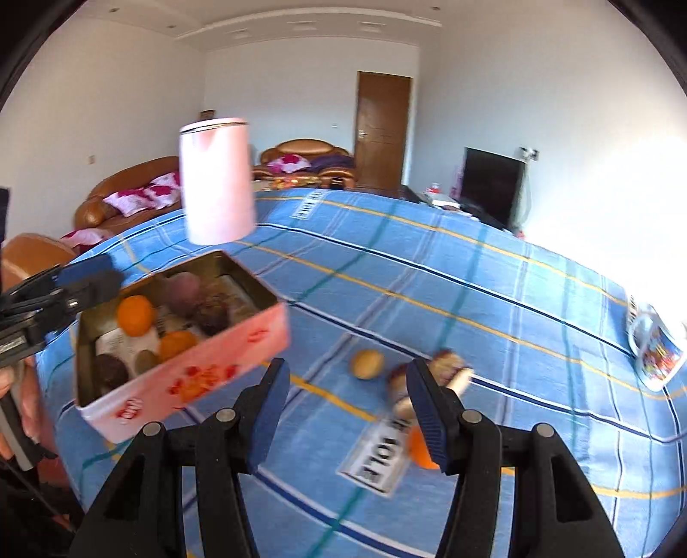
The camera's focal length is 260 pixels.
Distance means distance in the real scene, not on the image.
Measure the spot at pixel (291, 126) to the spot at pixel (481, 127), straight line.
Approximately 2936 millimeters.
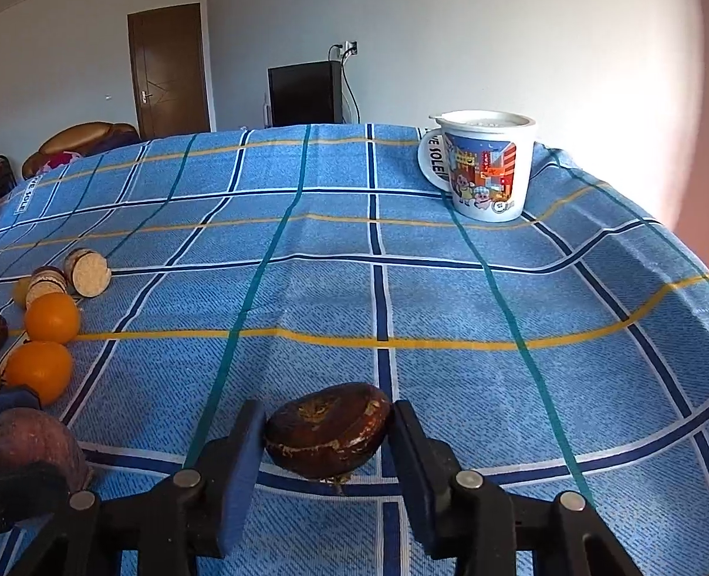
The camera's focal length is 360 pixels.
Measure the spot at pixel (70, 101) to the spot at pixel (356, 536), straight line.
Approximately 4587 millimeters.
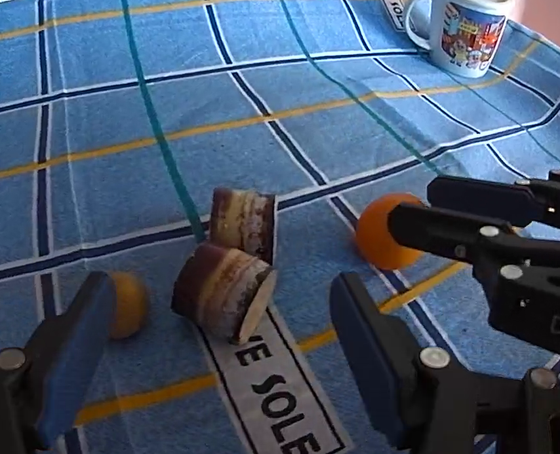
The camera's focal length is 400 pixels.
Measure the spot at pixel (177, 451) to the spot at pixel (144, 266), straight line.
Approximately 85 millimeters.
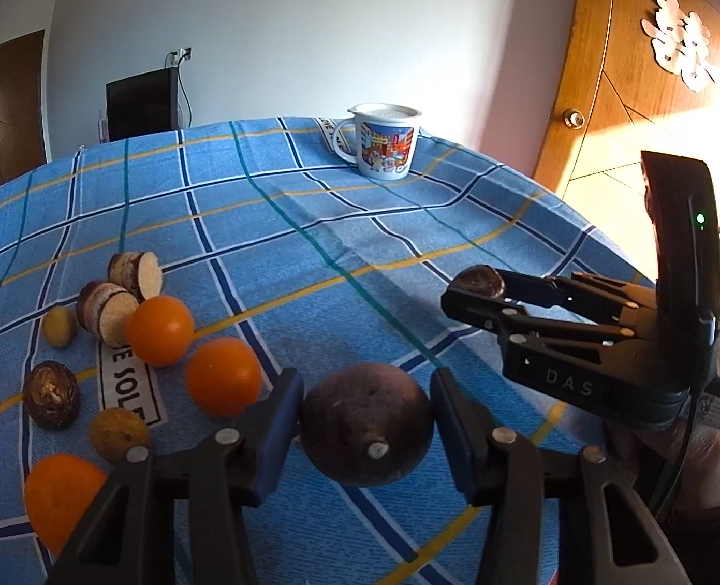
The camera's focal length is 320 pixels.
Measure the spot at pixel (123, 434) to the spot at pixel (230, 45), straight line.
Approximately 1584 millimeters.
